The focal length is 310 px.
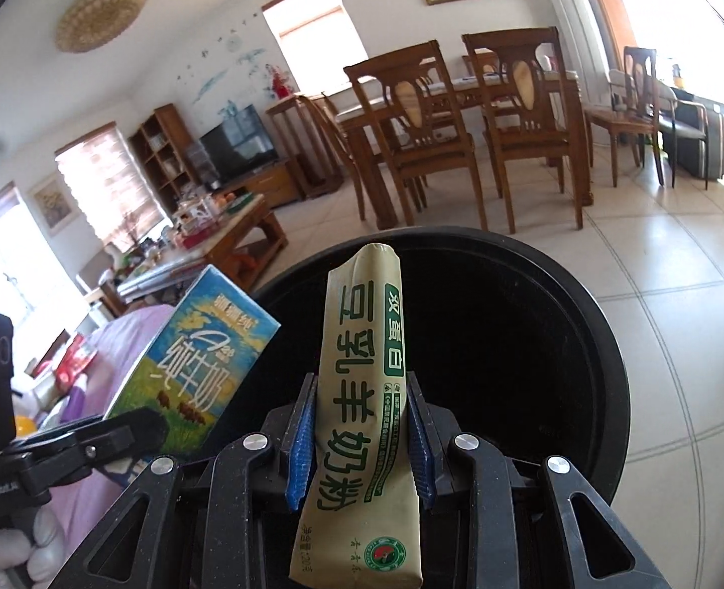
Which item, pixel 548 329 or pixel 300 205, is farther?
pixel 300 205

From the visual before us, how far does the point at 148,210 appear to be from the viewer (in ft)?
11.74

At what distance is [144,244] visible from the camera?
2.18m

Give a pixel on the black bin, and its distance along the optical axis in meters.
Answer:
(600, 376), 0.112 meters

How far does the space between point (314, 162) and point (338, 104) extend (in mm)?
718

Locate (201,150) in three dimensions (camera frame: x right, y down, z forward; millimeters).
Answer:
(-2024, -1866, 3290)

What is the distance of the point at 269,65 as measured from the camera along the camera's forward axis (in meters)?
2.76

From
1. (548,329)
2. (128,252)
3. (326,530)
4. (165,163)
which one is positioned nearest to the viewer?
(326,530)

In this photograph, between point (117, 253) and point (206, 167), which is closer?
point (117, 253)

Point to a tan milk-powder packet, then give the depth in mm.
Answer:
(362, 406), 103 mm

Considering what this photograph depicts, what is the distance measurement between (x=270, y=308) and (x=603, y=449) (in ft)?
0.85

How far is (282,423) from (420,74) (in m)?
1.48

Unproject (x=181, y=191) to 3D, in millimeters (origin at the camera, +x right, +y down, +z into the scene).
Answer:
(-2530, -1493, 3698)

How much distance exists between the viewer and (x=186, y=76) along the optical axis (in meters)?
2.87

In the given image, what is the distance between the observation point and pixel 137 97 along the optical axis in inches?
120.11

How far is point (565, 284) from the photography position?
0.16 meters

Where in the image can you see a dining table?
(460, 95)

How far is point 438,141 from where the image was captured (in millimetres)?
1407

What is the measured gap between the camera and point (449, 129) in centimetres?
139.8

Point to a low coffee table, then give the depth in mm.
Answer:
(230,237), 1850 mm

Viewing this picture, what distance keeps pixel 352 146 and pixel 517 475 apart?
188.7 centimetres
